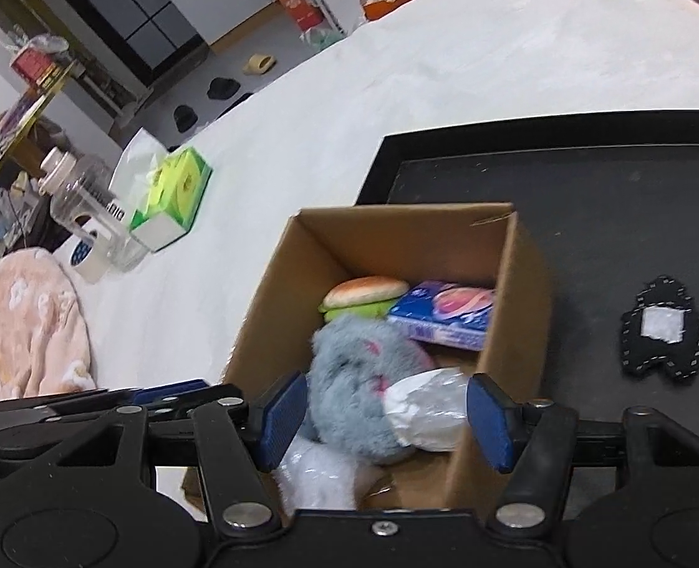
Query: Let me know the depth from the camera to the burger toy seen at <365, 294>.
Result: ~30.7 cm
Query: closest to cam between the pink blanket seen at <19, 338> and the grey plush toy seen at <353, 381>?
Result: The grey plush toy
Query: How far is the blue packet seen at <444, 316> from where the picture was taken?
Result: ~26.7 cm
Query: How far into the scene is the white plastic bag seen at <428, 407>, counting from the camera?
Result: ~20.1 cm
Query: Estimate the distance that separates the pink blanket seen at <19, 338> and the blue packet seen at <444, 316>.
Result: ~75.3 cm
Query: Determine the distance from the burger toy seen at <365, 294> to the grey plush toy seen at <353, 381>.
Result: ~7.0 cm
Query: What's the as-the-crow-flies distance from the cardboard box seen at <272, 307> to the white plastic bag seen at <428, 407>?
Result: ~13.2 cm
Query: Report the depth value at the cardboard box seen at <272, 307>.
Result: ~29.5 cm
